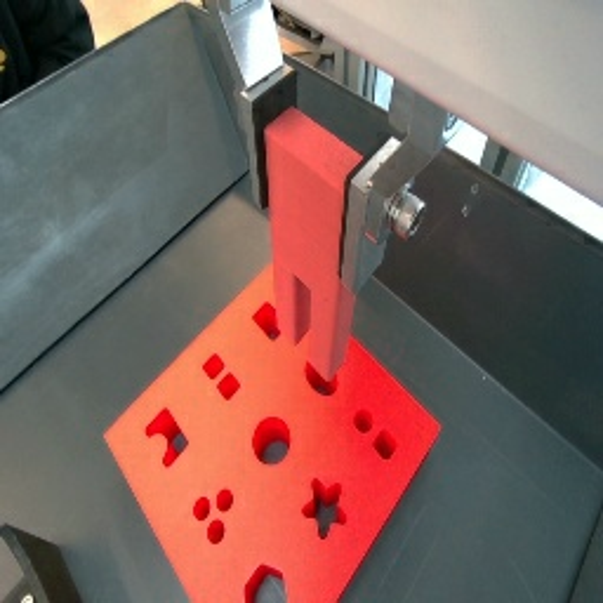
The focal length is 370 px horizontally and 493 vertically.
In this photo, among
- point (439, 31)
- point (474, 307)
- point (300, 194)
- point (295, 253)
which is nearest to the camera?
point (439, 31)

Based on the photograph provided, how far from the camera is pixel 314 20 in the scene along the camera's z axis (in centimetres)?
9.4

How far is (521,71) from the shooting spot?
62mm

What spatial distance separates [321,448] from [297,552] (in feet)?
0.225

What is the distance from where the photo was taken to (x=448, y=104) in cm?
7.3

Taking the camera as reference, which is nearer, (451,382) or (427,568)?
(427,568)

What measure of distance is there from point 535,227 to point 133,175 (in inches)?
18.76

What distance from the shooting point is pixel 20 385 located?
439mm

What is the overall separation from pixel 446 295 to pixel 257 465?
0.805ft

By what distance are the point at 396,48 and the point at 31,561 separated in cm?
38.4

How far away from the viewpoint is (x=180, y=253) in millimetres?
519

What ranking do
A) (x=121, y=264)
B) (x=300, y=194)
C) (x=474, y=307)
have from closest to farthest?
(x=300, y=194) < (x=474, y=307) < (x=121, y=264)

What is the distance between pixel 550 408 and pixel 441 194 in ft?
0.665

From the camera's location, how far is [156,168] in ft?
1.703

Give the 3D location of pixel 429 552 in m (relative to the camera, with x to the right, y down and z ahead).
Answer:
(0.126, 0.175, 0.339)

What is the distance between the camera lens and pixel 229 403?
362mm

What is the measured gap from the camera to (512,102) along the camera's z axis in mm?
65

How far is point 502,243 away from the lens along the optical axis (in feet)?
1.080

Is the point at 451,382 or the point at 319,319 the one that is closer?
the point at 319,319

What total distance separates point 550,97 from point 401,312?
0.409m

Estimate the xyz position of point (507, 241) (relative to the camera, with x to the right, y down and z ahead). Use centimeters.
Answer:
(19.0, -4.0, 32.6)

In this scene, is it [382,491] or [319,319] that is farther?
[382,491]

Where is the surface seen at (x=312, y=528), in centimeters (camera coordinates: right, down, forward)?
(1.5, 14.4, 30.8)
